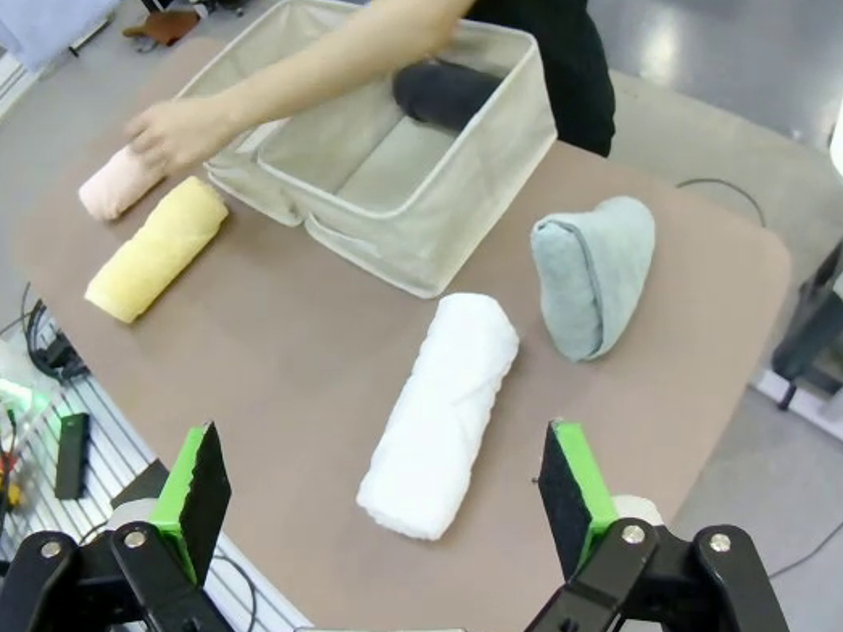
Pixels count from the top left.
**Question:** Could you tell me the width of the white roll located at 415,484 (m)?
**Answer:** 0.079 meters.

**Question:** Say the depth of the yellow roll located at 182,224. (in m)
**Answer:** 0.747 meters.

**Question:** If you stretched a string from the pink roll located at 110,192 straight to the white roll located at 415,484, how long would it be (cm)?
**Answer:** 67.2 centimeters.

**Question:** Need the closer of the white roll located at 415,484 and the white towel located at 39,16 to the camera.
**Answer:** The white roll.

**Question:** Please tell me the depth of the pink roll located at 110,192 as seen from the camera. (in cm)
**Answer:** 85.9 centimeters.

